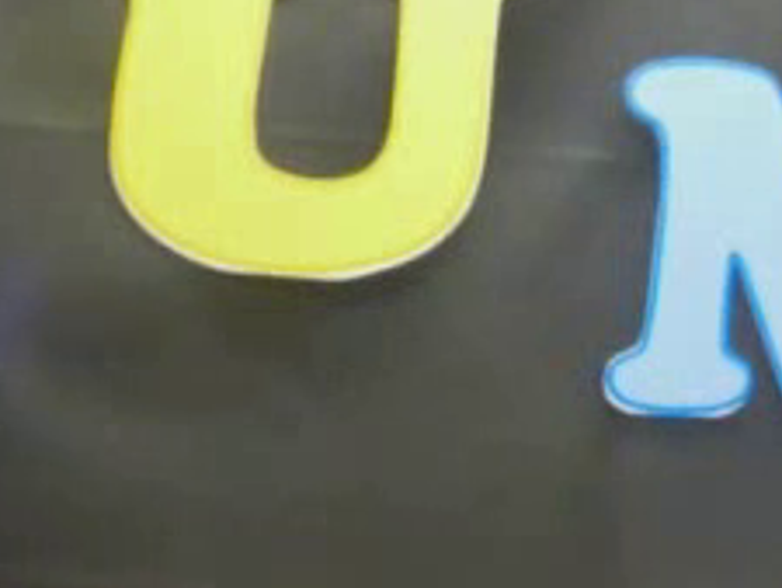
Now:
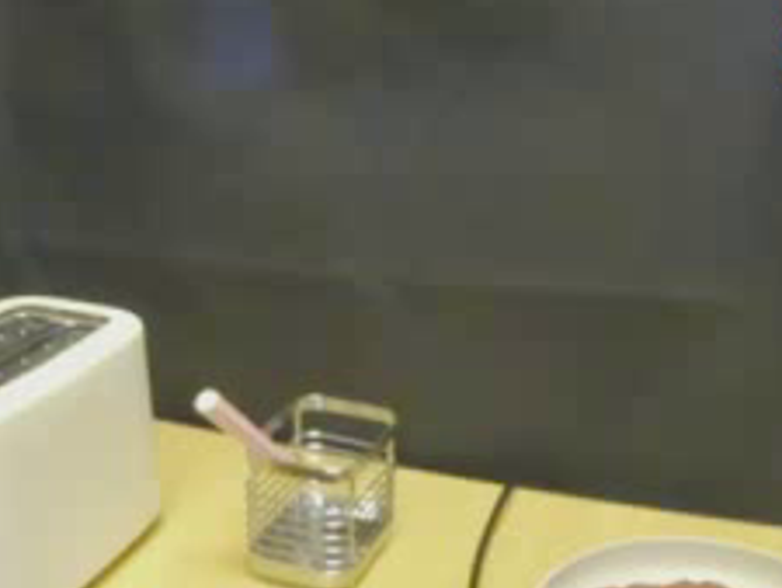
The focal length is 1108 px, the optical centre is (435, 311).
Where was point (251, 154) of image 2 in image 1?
[86, 468]
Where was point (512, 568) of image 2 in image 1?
out of view
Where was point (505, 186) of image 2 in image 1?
[337, 504]
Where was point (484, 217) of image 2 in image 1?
[316, 533]
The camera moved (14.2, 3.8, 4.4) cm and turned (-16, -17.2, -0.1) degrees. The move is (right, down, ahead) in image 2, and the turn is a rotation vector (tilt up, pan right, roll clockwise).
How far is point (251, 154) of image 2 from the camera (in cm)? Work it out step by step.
Same point in image 1: (86, 468)
Lens distortion: too large to triangulate
Depth by eye ≈ 92.3 cm
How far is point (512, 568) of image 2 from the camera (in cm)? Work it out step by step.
Same point in image 1: out of view, so can't triangulate
Depth by eye ≈ 80.6 cm
